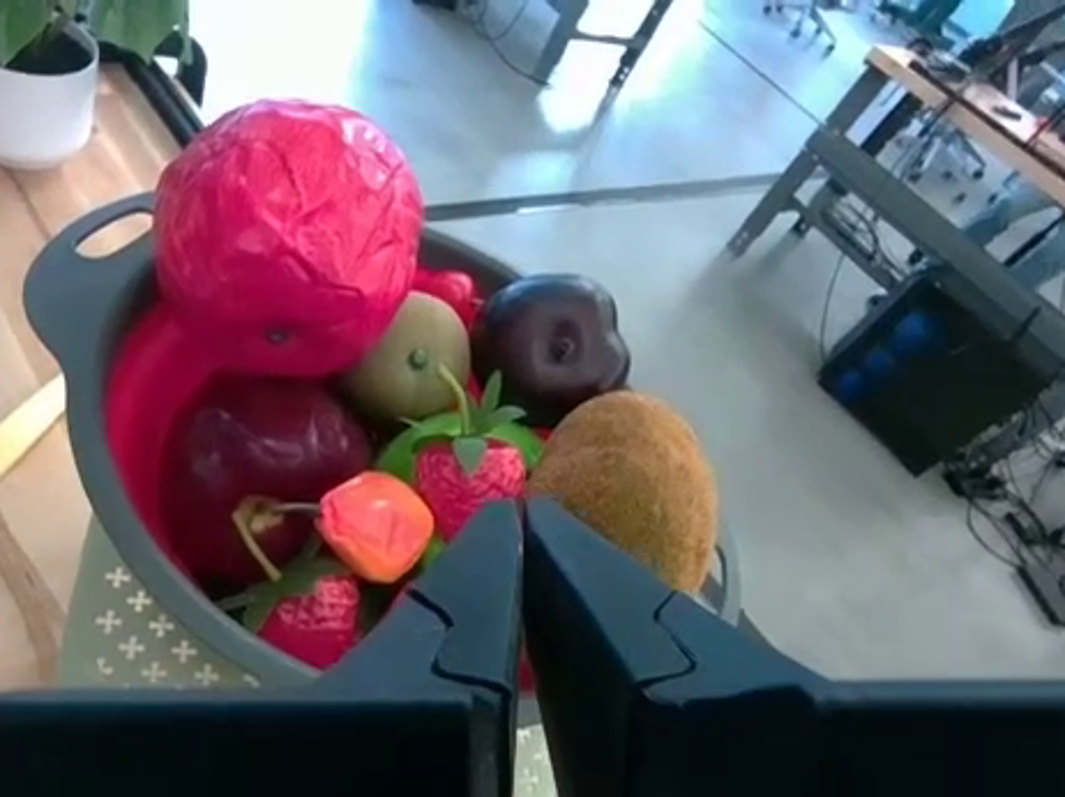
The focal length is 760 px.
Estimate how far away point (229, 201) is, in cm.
19.4
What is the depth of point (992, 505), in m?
2.51
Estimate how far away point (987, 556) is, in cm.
231.2
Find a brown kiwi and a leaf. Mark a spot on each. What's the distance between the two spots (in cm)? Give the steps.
Brown kiwi: at (623, 471), depth ≈ 20.7 cm
Leaf: at (471, 448), depth ≈ 20.9 cm
Gap in the image plane ≈ 4.2 cm
Depth gap = 20.9 - 20.7 = 0.2 cm
Straight-line distance = √(gap in the image plane² + depth gap²) = √(4.2² + 0.2²) = 4.2 cm
